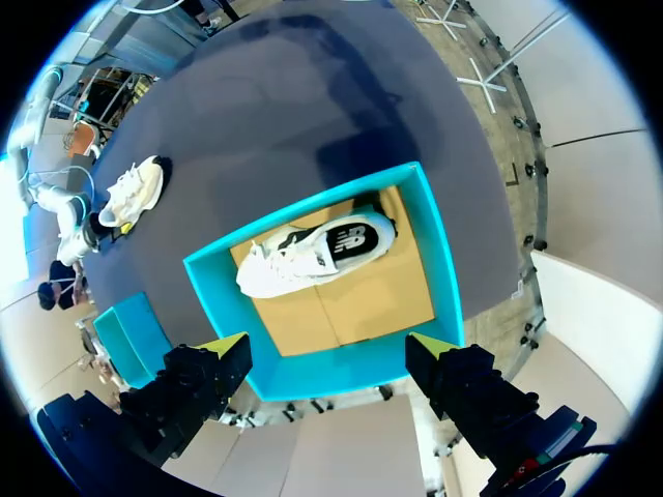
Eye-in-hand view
The depth of the surface at (x=293, y=186) is 395 millimetres.
The distance from the surface at (x=324, y=154) to the surface at (x=369, y=428) is 1462 millimetres.
Looking at the surface at (x=324, y=154) and the surface at (x=269, y=409), the camera sits closer to the surface at (x=324, y=154).
The distance from the camera to the surface at (x=369, y=428) is 1037 millimetres.
Between the surface at (x=480, y=252) and the surface at (x=266, y=429), the more distant from the lens is the surface at (x=266, y=429).
